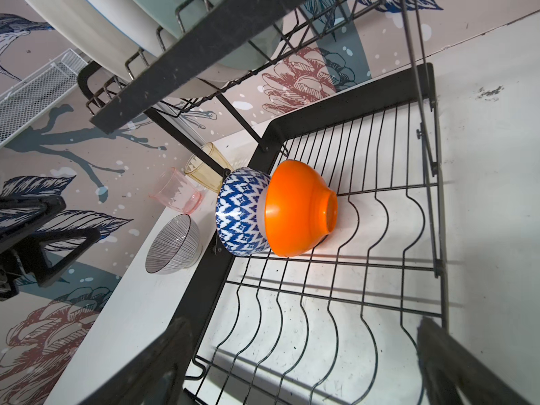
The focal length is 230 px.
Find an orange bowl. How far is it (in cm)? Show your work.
Location: (301, 206)
Endpoints: (301, 162), (301, 253)
Span in pixels = 253 − 162 = 91 px
True span ≈ 9.6 cm
Depth = focal length × true span / span in pixels = 230 × 9.6 / 91 = 24.3 cm
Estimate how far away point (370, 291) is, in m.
0.237
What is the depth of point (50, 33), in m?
0.552
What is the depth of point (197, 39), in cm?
11.9
